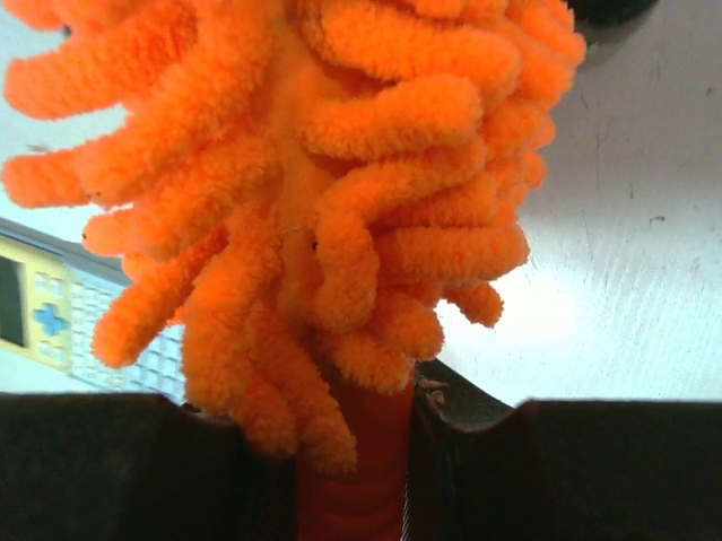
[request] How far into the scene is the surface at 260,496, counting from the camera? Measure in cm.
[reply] 6.1
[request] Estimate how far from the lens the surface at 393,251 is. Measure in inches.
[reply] 2.9
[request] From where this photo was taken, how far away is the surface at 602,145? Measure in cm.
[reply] 17.7
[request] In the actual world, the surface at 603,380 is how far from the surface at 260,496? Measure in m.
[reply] 0.199
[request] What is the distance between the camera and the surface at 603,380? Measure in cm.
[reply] 21.1
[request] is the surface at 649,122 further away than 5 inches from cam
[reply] yes
